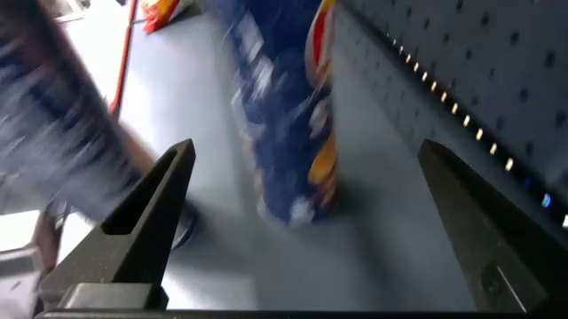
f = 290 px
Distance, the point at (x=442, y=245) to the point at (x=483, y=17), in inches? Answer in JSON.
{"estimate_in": 6.7}
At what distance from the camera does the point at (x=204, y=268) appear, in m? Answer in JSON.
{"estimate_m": 0.236}
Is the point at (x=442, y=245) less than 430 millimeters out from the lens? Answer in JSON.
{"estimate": true}
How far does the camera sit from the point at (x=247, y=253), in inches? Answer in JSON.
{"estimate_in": 9.5}
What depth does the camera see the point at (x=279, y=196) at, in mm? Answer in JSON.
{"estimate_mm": 212}
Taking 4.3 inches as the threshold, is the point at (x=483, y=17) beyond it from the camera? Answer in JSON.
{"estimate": true}
